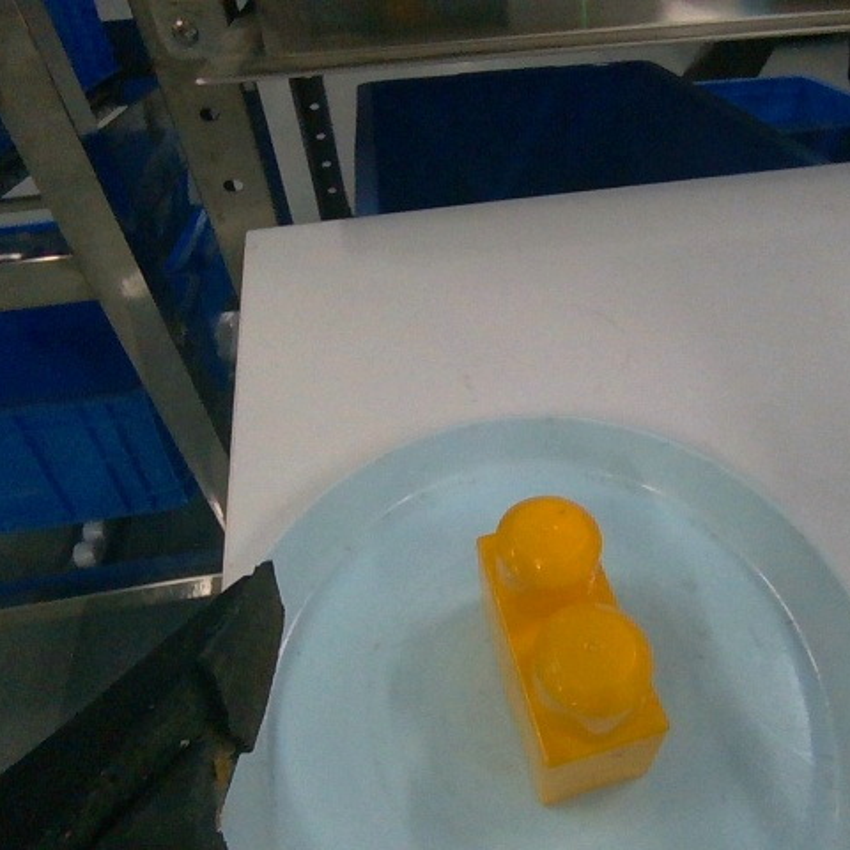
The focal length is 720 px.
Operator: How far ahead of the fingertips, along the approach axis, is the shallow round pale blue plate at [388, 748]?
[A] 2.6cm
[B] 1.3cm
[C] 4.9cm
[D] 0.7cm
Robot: C
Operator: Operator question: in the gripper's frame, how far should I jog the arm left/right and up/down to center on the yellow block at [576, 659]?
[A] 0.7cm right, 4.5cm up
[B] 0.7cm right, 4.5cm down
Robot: B
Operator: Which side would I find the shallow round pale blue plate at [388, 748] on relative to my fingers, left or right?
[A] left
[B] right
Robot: A
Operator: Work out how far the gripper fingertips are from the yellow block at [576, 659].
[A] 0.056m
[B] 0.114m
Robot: A
